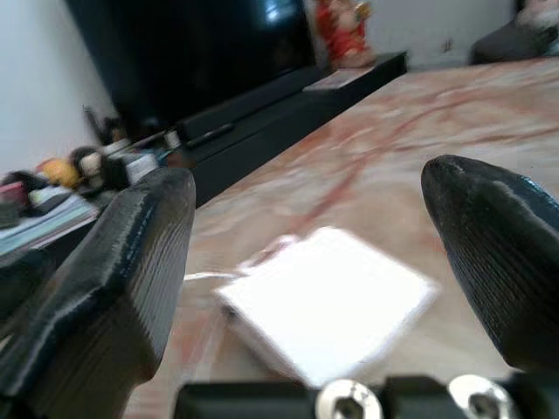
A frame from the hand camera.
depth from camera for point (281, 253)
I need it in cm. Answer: around 26.2 cm
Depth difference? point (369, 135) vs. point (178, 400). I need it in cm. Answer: around 40.8 cm
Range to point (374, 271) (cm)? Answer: around 21.7 cm
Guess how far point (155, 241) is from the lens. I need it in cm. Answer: around 6.6 cm
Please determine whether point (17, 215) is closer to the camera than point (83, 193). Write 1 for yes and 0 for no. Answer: 1
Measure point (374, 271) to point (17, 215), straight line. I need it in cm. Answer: around 92.9 cm
